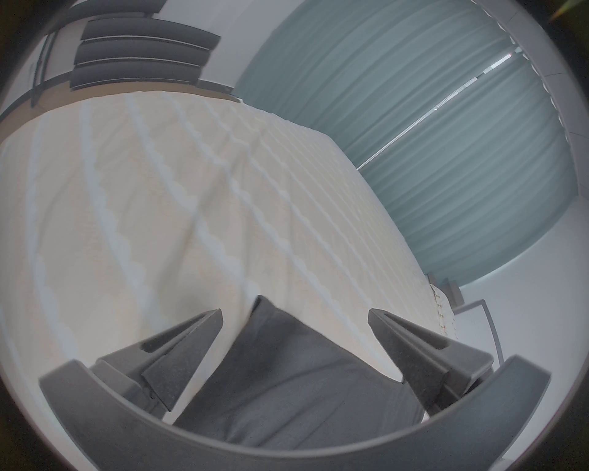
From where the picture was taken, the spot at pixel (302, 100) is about 1165 mm away.
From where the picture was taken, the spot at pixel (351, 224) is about 398 mm away.
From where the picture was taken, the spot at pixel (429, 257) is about 1277 mm away.
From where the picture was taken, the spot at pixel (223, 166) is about 201 mm away.
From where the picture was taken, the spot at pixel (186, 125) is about 189 mm away.
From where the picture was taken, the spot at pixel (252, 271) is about 160 mm away.
